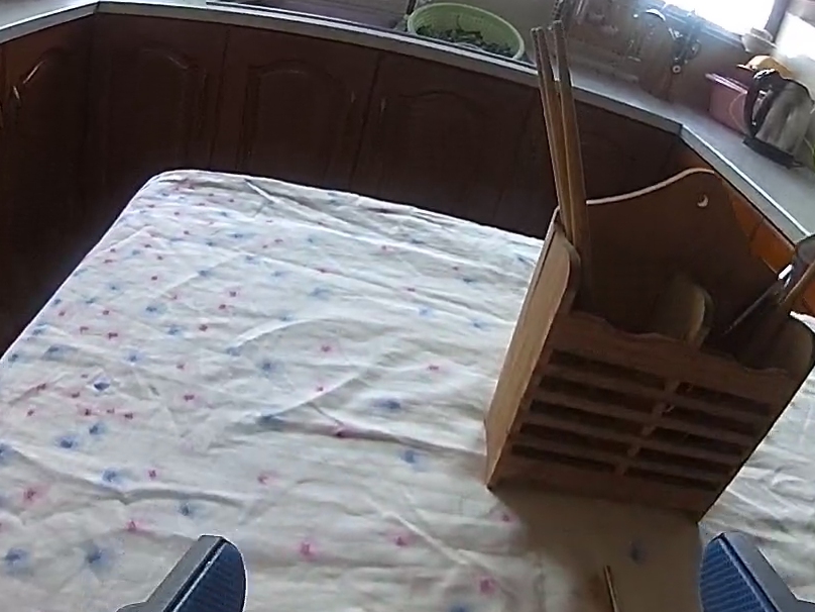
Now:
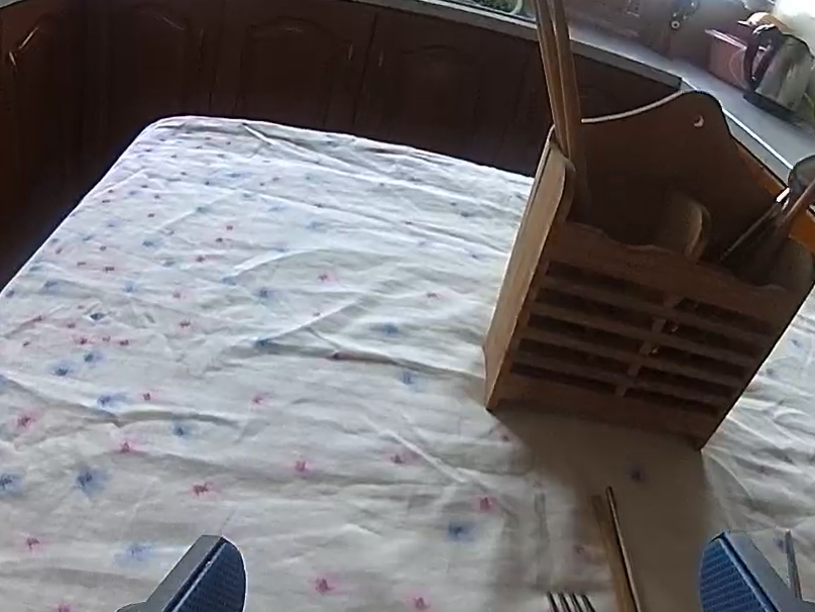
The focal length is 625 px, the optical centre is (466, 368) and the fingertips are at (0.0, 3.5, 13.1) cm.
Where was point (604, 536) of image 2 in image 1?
out of view
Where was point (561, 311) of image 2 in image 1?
[563, 397]
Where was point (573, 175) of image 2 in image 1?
[578, 263]
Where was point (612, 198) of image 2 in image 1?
[615, 283]
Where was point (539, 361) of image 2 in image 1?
[540, 443]
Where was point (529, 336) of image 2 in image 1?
[530, 421]
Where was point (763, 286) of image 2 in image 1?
[763, 369]
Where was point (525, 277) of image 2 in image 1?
[528, 361]
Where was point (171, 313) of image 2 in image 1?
[175, 385]
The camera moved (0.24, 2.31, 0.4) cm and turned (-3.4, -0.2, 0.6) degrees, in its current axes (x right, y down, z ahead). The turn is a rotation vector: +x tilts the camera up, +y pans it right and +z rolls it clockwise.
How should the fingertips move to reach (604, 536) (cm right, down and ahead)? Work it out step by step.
Same point in image 1: out of view, so can't triangulate
Depth ≈ 28.8 cm
Right of the camera ≈ 6.7 cm
Down from the camera ≈ 8.1 cm
From the fingertips = (right, down, depth) - fingertips = (6.7, 8.1, 28.8) - (0.0, 3.5, 13.1) = (6.7, 4.6, 15.7) cm
Between the fingers? no
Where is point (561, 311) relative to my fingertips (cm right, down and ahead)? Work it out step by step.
Same point in image 1: (563, 397)
Lens distortion: small
Corrected for the turn = (563, 397) rotated by (3.4, 0.2, -0.6) degrees = (565, 359)
Shift in y = 359 - 311 = 48 px
Pixels from centre = 359 - 368 = -9 px
Depth = (focal length × move down - pixels from centre × move ahead) / shift = (625 × 2.31 - (-9) × 0.4) / 48 = (1443.75 - (-3.6)) / 48 = 1447.35 / 48 = 30.2 cm
Right of the camera = (x - centre x) × depth / focal length = (561 - 466) × 30.2 / 625 = 4.6 cm
Down from the camera = (y - centre y) × depth / focal length = (311 - 368) × 30.2 / 625 = -2.8 cm
From the fingertips = (right, down, depth) - fingertips = (4.6, -2.8, 30.2) - (0.0, 3.5, 13.1) = (4.6, -6.3, 17.1) cm
Between the fingers? no
